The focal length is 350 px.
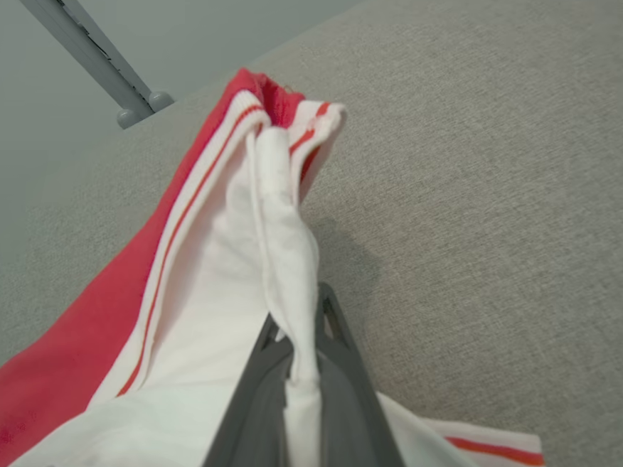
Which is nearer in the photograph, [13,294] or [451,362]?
[451,362]

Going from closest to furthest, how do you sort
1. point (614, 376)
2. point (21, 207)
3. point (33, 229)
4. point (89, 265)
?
point (614, 376)
point (89, 265)
point (33, 229)
point (21, 207)

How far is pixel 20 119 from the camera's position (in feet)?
1.917

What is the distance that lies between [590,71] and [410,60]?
0.099m

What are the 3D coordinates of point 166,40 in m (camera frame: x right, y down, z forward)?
(-0.227, -0.303, 0.564)

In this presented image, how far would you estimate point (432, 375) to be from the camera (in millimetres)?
133

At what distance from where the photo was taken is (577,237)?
0.146 meters

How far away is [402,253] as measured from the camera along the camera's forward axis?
16.4 centimetres

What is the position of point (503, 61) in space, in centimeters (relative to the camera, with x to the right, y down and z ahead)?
(11.1, -9.9, 21.2)

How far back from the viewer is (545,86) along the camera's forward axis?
19.3cm

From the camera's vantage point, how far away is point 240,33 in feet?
1.920

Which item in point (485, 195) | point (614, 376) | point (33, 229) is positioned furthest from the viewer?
point (33, 229)

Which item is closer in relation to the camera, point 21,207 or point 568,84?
point 568,84

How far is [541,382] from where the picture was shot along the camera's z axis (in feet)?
0.401

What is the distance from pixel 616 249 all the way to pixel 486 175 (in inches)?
2.37

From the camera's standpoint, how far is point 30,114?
0.585m

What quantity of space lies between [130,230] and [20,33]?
49.7 cm

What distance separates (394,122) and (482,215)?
0.260 feet

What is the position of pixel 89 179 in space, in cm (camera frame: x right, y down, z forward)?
(-18.7, -4.6, 29.3)

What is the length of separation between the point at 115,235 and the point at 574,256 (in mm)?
253

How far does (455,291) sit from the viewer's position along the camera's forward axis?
0.148m

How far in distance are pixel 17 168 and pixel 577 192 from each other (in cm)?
84.0

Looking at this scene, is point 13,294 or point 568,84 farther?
point 13,294
